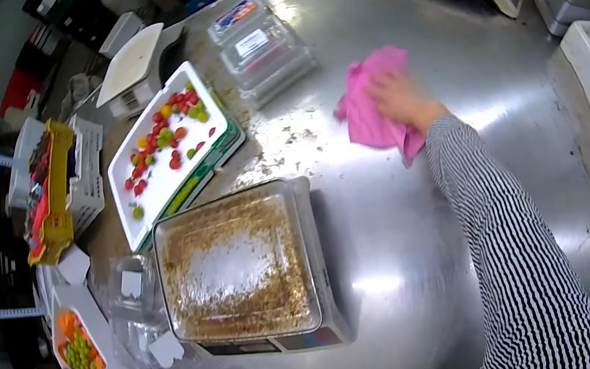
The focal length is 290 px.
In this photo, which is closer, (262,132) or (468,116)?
(468,116)

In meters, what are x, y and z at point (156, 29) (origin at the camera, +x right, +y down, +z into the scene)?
(-0.468, -0.477, 0.736)

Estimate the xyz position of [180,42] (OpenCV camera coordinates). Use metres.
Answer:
(-0.441, -0.500, 0.890)

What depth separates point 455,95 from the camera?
484mm

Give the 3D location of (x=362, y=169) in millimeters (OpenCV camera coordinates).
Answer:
(124, -29, 526)

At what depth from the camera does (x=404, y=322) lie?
0.44 metres

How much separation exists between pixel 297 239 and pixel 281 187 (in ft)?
0.28

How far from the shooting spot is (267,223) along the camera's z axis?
1.507 ft

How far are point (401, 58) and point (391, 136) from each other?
0.604 ft

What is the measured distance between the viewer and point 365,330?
0.46 metres

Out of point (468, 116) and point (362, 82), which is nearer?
point (468, 116)

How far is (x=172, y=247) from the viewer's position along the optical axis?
1.748 ft

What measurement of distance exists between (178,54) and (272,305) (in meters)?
0.86

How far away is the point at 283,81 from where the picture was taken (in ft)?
2.07

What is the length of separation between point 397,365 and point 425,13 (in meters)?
0.77

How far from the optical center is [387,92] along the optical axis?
48.0 cm

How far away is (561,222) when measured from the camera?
1.193ft

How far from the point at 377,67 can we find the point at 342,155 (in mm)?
200

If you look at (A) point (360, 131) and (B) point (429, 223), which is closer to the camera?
(B) point (429, 223)

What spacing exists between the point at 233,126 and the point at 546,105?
655 millimetres

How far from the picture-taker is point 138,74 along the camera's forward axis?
0.72 meters
